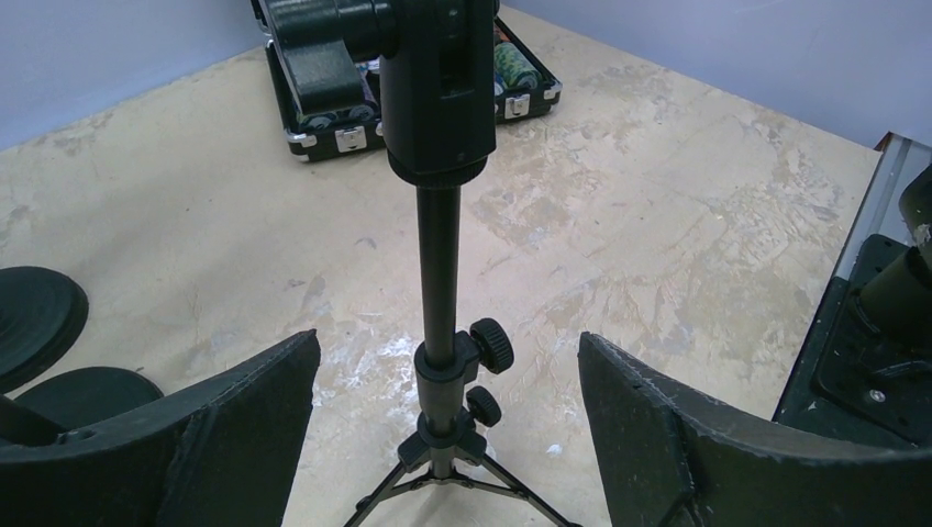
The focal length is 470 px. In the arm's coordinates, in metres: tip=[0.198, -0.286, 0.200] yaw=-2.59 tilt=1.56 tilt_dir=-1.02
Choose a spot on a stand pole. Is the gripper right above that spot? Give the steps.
Stand pole: pixel (440, 265)
Spot straight below the gripper: (447, 344)
Gap right in the picture ≈ -0.001 m
Gap up in the picture ≈ 0.002 m
Picture right, in the arm's axes = (cos(yaw), sin(yaw)) = (cos(-2.59), sin(-2.59)) = (-0.852, -0.524)
Picture up, in the arm's axes = (-sin(yaw), cos(yaw)) = (0.524, -0.852)
Move = gap right × picture right + gap up × picture up = -0.001 × (-0.852, -0.524) + 0.002 × (0.524, -0.852) = (0.002, -0.001) m
Goal = tip + move = (0.198, -0.286) + (0.002, -0.001) = (0.200, -0.287) m
Length of the move = √(0.002² + (-0.001)²) = 0.002 m
Lined up (within 0.02 m)? 0.002 < 0.02, so yes
